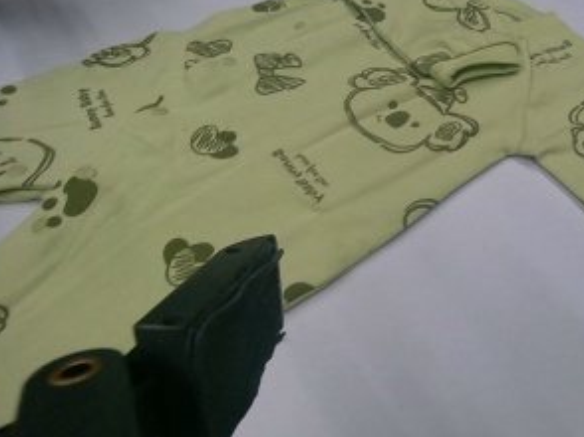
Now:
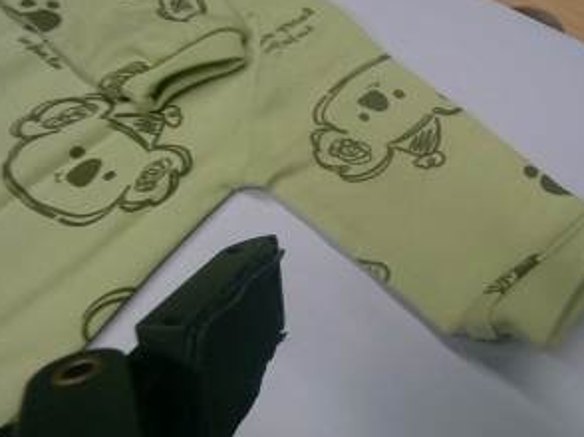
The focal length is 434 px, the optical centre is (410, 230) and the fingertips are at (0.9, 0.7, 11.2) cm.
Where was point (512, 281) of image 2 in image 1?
out of view
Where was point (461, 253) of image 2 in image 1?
out of view
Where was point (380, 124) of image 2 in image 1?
out of view
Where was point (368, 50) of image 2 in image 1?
out of view
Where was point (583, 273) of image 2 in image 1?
out of view
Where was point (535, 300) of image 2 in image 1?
out of view
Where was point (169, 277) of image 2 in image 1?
[461, 201]
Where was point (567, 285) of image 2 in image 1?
out of view
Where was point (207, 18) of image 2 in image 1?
[495, 33]
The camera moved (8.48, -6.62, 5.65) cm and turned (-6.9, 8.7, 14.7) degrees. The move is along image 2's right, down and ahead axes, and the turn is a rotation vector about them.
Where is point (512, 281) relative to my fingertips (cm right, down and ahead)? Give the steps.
Match in image 1: out of view, so can't triangulate
Depth ~ 16.2 cm
Right of the camera = (x - centre x) * depth / focal length = (512 - 410) * 16.2 / 434 = 3.8 cm
Down from the camera = (y - centre y) * depth / focal length = (281 - 230) * 16.2 / 434 = 1.9 cm
Offset = (right, down, depth) - fingertips = (3.8, 1.9, 16.2) - (0.9, 0.7, 11.2) = (2.9, 1.2, 5.0) cm
Between the fingers? no
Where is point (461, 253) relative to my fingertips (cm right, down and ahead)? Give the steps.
Match in image 1: out of view, so can't triangulate
Depth ~ 18.8 cm
Right of the camera = (x - centre x) * depth / focal length = (461 - 410) * 18.8 / 434 = 2.2 cm
Down from the camera = (y - centre y) * depth / focal length = (253 - 230) * 18.8 / 434 = 1.0 cm
Offset = (right, down, depth) - fingertips = (2.2, 1.0, 18.8) - (0.9, 0.7, 11.2) = (1.3, 0.3, 7.6) cm
Between the fingers? no
